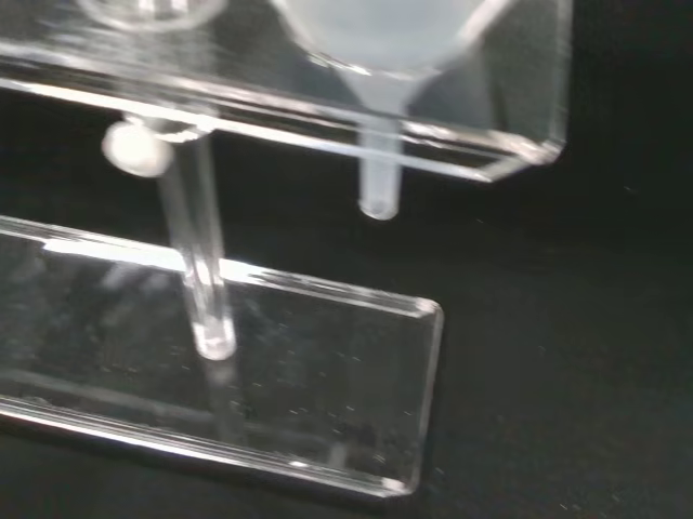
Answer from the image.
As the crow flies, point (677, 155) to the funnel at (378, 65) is 13.4 inches.
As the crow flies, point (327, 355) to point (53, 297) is 5.2 inches.
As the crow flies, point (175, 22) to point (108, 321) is 7.7 inches.
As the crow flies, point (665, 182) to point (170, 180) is 12.4 inches.
